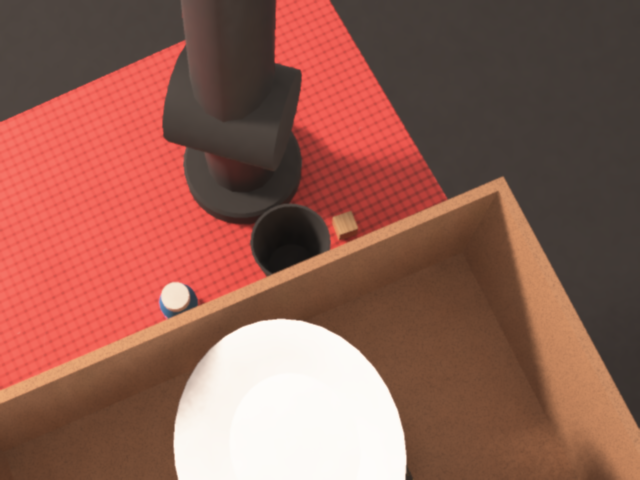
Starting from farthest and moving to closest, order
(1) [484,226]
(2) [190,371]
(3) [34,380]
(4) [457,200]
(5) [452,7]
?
(5) [452,7] → (2) [190,371] → (1) [484,226] → (4) [457,200] → (3) [34,380]

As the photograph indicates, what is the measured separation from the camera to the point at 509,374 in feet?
3.572

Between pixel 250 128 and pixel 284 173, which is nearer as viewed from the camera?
pixel 250 128

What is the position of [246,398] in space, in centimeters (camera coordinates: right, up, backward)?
(-7.1, -15.3, -90.2)

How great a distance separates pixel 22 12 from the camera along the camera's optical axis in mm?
2210

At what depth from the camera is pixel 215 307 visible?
0.884 metres

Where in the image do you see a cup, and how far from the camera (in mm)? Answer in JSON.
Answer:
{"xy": [288, 237], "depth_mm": 1110}

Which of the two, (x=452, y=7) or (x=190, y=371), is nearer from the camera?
(x=190, y=371)

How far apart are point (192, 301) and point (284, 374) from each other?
19.6 cm

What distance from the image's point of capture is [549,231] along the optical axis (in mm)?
2075

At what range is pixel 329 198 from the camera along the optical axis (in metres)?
1.151

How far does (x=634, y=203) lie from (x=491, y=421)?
1181 millimetres

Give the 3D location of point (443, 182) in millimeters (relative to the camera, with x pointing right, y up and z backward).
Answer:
(278, 129, -2104)

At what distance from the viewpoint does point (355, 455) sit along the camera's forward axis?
0.849 m

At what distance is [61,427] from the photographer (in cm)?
106.1

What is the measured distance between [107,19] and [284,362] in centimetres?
154.4

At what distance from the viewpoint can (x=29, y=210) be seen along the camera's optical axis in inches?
44.86

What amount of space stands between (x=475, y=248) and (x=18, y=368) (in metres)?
0.545
